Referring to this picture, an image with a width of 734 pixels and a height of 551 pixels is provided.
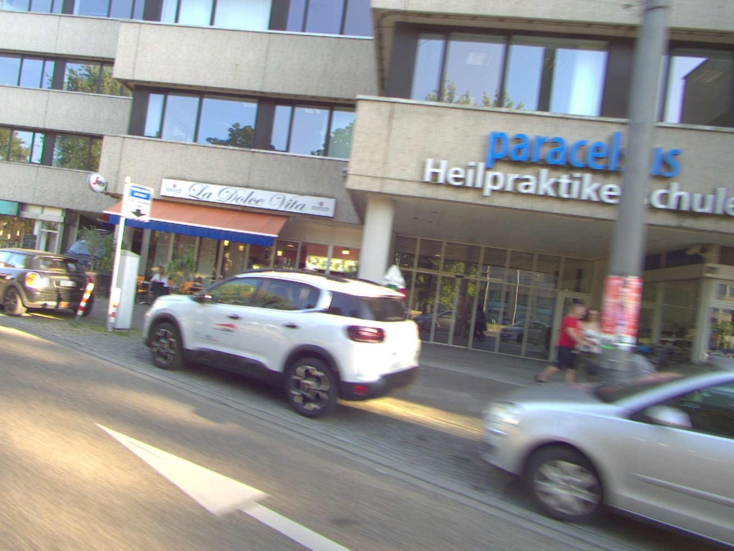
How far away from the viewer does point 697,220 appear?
374 inches

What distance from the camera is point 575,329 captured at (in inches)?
347

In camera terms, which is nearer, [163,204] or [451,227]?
[451,227]

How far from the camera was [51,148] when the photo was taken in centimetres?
2375

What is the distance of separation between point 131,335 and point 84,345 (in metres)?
1.73

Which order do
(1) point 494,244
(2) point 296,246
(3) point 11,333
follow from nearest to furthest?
1. (3) point 11,333
2. (1) point 494,244
3. (2) point 296,246

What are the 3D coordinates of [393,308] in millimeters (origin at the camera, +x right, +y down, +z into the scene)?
(343, 417, 5955)

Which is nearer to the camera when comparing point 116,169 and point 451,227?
point 451,227

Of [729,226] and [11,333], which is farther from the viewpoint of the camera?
[729,226]

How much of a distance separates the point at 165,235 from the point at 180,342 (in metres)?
11.5

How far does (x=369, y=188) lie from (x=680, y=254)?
816 centimetres

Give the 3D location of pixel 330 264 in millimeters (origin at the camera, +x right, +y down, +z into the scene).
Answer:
(-1326, -370, 16064)

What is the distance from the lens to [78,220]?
2405 centimetres

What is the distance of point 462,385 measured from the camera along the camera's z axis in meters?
8.46

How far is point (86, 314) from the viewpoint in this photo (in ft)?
34.2

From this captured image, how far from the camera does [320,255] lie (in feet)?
58.7

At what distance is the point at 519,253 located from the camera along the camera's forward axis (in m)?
16.1

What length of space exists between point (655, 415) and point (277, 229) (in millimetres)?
12154

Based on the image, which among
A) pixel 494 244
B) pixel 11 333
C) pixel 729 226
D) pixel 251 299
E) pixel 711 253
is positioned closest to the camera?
pixel 251 299

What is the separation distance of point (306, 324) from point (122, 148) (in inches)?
534

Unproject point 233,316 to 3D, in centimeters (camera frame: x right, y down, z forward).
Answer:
(-182, 54, 607)

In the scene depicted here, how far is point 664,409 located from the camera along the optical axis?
3424mm

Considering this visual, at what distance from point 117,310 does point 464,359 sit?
8633 millimetres
